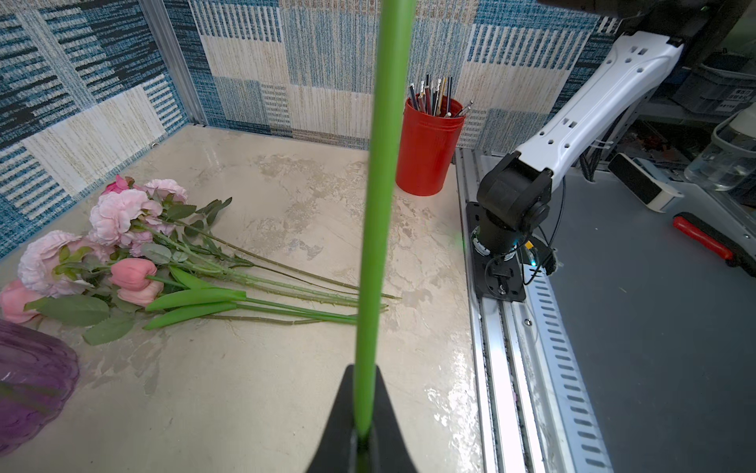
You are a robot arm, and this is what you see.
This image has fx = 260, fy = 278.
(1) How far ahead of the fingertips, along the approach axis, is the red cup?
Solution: 0.418 m.
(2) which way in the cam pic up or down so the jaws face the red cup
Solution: Up.
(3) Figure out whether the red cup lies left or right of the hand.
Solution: Right.
